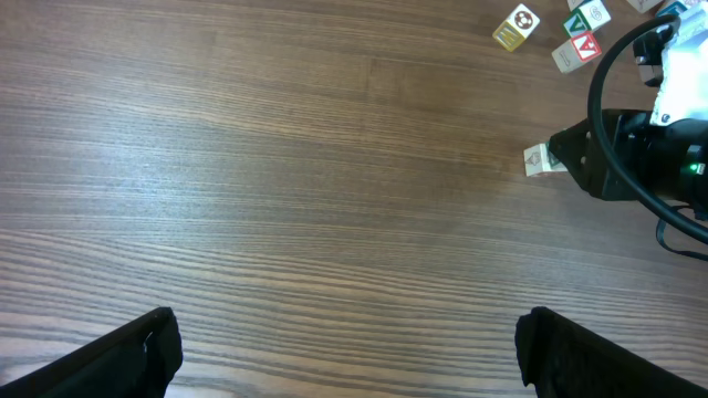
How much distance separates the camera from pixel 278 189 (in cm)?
35.9

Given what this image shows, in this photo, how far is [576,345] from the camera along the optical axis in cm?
7.7

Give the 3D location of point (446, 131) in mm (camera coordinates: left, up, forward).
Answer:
(-99, 75, 391)

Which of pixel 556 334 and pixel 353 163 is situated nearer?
pixel 556 334

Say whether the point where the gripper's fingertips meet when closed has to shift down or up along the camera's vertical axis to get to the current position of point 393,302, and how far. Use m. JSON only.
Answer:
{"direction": "down", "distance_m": 0.069}

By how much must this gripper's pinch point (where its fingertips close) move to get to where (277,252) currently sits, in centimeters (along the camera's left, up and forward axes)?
(7.5, -1.8, 25.5)

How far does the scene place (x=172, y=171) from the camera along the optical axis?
13.65 inches

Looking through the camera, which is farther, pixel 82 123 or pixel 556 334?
pixel 82 123

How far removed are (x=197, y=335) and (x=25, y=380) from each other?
0.995ft

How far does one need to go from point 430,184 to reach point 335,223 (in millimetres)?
109

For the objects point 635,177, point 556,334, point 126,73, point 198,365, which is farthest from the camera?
point 126,73

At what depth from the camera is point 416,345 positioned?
357mm

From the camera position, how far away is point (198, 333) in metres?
0.332

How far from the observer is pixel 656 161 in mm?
244

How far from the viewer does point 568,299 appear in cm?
38.6

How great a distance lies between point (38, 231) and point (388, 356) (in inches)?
13.65

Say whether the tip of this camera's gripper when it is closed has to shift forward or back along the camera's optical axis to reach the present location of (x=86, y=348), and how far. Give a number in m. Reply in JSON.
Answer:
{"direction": "back", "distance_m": 0.026}

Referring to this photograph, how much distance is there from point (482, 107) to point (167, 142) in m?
0.333

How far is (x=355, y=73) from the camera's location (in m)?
0.385

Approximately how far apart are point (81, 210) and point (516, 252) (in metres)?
0.433

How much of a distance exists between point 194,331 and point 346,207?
185mm

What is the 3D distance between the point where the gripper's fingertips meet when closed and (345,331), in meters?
0.272

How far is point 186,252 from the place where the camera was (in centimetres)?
33.9

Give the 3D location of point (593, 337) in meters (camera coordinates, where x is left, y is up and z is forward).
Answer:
(-0.050, -0.029, 0.075)

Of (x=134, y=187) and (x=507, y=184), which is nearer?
(x=134, y=187)

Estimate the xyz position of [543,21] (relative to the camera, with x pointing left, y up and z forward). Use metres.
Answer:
(-0.225, 0.214, 0.425)

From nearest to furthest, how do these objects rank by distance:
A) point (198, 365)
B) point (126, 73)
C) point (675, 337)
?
point (198, 365)
point (126, 73)
point (675, 337)
